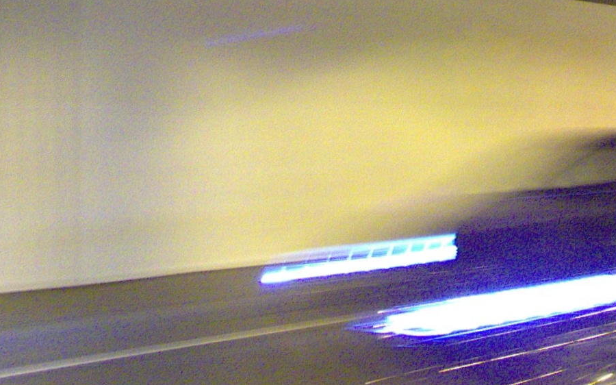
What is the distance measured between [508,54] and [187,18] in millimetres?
3835

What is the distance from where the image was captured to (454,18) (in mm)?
7210

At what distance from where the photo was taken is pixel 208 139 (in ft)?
19.7

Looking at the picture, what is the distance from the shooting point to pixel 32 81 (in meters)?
5.31

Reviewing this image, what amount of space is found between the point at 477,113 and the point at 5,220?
480 cm

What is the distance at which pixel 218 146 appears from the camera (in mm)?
6073

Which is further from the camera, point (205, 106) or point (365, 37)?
point (365, 37)

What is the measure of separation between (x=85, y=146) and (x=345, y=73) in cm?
251

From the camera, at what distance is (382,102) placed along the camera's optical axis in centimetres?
684

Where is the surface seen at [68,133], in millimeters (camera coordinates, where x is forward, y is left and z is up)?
(5471, 1886, 457)

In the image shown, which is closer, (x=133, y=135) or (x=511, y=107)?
(x=133, y=135)

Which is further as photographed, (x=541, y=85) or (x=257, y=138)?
(x=541, y=85)

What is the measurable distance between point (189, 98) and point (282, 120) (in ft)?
3.06

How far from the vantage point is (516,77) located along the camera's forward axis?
768 cm

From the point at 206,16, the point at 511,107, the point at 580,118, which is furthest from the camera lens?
the point at 580,118

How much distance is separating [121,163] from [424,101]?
10.4ft

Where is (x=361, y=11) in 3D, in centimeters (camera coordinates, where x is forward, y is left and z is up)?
(664, -54, 175)

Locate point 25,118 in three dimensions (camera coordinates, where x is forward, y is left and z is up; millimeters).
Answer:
(5310, 2160, 558)

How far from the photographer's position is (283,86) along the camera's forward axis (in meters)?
6.29

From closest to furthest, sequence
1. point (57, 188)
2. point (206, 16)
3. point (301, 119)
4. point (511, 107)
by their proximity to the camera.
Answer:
point (57, 188), point (206, 16), point (301, 119), point (511, 107)

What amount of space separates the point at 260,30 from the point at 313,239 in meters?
1.97

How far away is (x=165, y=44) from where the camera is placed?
5.76m

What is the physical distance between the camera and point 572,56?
8125mm
